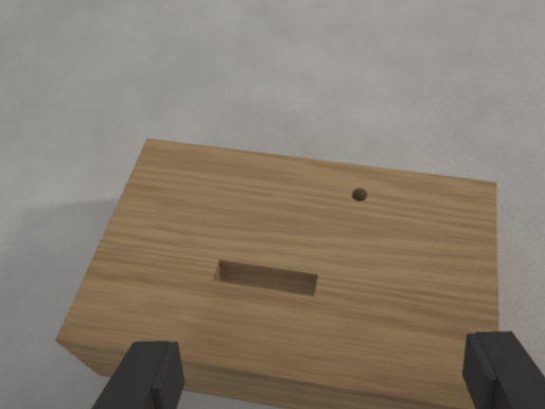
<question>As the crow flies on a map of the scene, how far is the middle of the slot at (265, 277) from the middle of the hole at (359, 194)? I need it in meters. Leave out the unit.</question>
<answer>0.044</answer>
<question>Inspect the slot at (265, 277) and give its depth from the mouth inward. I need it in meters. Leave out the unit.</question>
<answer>0.007</answer>
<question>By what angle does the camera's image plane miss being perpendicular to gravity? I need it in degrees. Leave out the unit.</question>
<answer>35</answer>
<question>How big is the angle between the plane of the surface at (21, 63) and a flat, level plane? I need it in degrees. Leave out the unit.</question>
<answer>0</answer>
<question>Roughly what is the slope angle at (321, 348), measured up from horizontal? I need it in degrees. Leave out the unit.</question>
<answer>0</answer>
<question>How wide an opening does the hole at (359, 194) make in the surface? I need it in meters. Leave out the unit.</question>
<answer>0.006</answer>
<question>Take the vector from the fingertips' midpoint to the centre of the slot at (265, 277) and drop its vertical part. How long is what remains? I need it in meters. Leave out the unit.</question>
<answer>0.035</answer>
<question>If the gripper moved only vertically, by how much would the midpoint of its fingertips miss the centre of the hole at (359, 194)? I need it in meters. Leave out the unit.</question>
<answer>0.064</answer>
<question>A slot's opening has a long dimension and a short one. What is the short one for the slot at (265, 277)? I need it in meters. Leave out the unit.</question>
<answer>0.008</answer>
